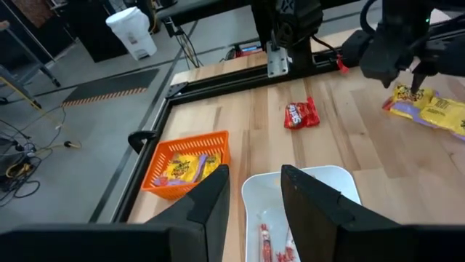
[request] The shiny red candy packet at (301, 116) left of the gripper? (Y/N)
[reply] N.
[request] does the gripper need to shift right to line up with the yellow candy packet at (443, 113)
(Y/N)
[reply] Y.
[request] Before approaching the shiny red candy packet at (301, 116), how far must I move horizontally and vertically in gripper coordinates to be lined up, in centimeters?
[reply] Right by 12 cm, then down by 7 cm.
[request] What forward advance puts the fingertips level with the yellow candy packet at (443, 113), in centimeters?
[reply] About 27 cm.
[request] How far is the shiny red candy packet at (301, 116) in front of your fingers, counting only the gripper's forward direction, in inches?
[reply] About 14 in.
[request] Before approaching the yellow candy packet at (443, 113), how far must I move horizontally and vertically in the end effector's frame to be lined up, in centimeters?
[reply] Right by 32 cm, then down by 4 cm.
